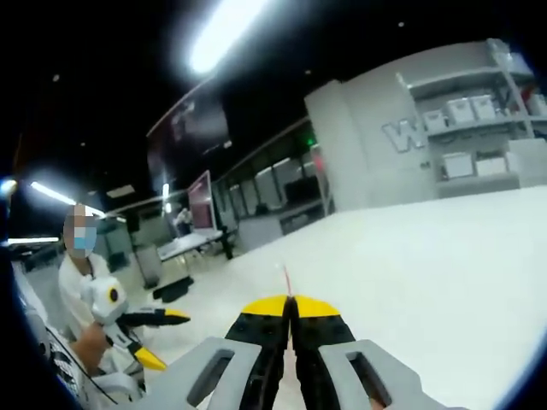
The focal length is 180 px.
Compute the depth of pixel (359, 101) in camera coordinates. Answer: about 2.55 meters
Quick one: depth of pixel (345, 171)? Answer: about 2.92 meters
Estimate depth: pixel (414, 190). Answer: about 2.34 meters
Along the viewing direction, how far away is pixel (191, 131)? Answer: about 0.63 meters
